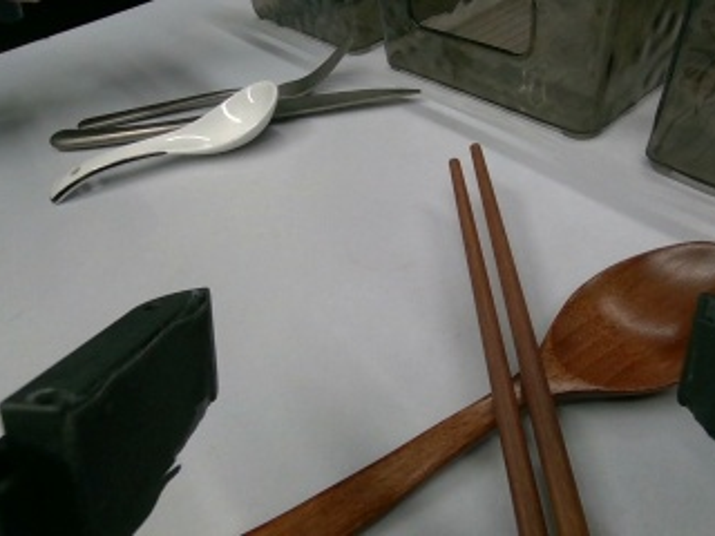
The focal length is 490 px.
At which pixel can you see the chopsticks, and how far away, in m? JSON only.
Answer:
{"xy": [494, 324], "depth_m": 0.140}

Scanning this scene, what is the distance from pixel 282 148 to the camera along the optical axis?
0.266 meters

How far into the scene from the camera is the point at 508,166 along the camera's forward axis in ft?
0.707

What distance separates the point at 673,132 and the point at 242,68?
0.285 metres

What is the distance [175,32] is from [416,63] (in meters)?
0.262

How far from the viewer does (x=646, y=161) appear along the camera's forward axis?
199 millimetres

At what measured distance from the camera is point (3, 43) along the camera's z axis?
50.7 centimetres

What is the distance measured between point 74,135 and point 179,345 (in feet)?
0.966

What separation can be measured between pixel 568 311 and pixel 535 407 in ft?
0.125

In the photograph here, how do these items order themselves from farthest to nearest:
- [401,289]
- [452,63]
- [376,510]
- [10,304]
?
[452,63]
[10,304]
[401,289]
[376,510]

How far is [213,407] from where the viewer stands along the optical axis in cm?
16.4

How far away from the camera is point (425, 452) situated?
0.128 meters

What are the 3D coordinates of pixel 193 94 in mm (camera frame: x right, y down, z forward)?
(-110, -118, 339)

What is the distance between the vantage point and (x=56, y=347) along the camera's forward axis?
0.199 m

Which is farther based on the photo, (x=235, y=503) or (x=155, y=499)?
(x=235, y=503)

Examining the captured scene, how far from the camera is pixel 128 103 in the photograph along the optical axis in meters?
0.350

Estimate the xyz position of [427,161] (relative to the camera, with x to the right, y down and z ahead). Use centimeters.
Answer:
(3.4, -5.1, 23.1)

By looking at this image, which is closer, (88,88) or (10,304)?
(10,304)
